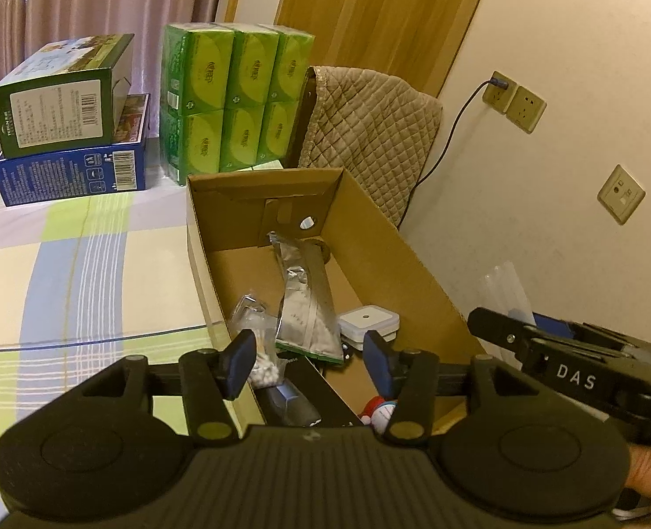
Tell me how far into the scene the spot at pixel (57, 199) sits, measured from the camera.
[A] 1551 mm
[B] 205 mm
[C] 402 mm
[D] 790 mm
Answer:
C
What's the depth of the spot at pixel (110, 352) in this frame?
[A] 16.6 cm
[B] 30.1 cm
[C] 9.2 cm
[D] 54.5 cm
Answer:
B
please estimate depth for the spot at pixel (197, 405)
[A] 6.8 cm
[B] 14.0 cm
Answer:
A
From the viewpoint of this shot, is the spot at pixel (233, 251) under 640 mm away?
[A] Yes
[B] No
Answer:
A
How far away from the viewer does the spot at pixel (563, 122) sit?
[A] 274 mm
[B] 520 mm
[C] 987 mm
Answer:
B
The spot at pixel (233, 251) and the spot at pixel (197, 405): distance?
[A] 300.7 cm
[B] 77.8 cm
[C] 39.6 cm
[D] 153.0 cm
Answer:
C
